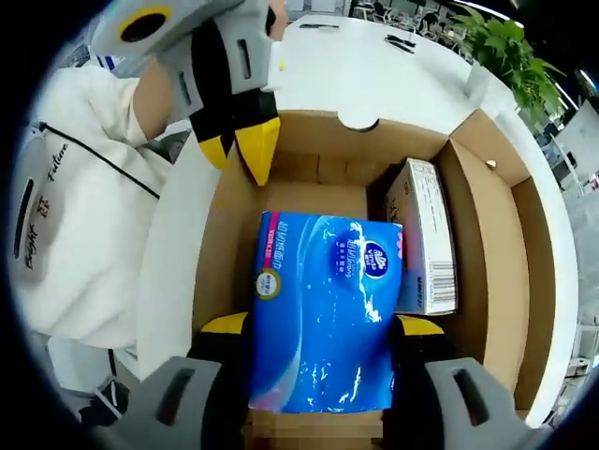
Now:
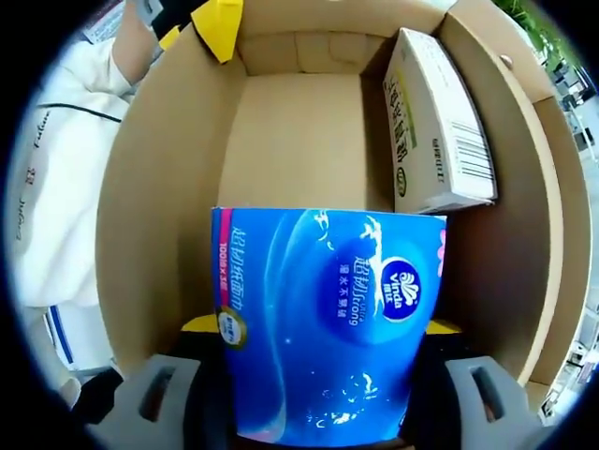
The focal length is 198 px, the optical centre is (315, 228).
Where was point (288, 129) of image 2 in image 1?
hidden
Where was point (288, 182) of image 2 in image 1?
hidden
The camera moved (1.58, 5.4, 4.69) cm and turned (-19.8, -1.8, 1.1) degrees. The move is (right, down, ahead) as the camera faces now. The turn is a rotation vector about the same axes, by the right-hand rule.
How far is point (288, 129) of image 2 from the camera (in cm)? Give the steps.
Same point in image 1: hidden, so can't triangulate
Depth by eye ≈ 12.7 cm
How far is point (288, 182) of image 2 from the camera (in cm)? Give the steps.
Same point in image 1: hidden, so can't triangulate
Depth by eye ≈ 12.4 cm
